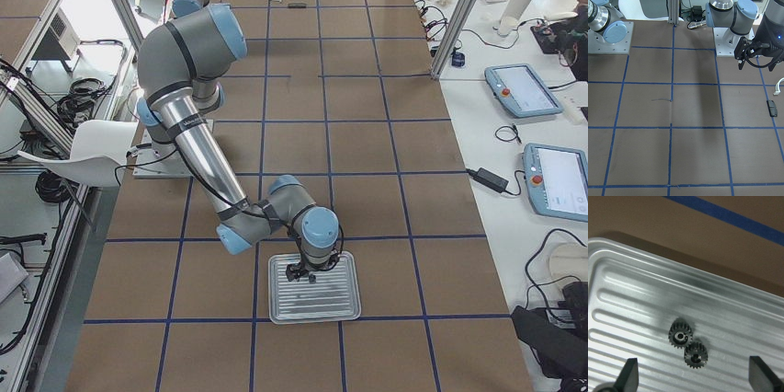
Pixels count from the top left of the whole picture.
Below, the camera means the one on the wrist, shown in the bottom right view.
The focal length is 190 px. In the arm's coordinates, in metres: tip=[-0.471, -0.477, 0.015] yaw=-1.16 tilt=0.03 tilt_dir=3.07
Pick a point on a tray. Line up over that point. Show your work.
Tray: at (608, 277)
Going straight down, the gripper lands at: (691, 358)
Gap right in the picture: about -0.074 m
Gap up in the picture: about 0.073 m
Picture right, in the arm's axes = (cos(yaw), sin(yaw)) = (cos(-1.16), sin(-1.16)) = (0.399, -0.917)
Picture up, in the arm's axes = (-sin(yaw), cos(yaw)) = (0.917, 0.399)
Move = gap right * picture right + gap up * picture up = -0.074 * (0.399, -0.917) + 0.073 * (0.917, 0.399) = (0.037, 0.097) m
Goal = tip + move = (-0.471, -0.477) + (0.037, 0.097) = (-0.434, -0.380) m
Distance to move = sqrt(0.037^2 + 0.097^2) = 0.104 m
Lined up before the move (within 0.02 m)? 0.104 >= 0.02, so no
